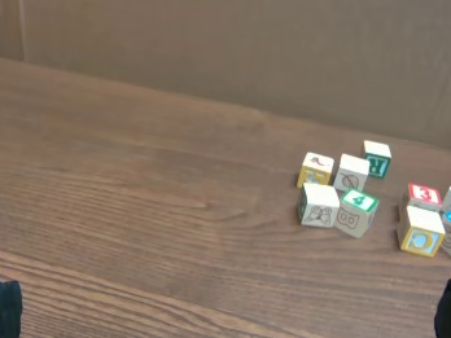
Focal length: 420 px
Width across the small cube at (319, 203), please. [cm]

4

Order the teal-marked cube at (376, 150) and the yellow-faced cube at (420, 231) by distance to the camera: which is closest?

yellow-faced cube

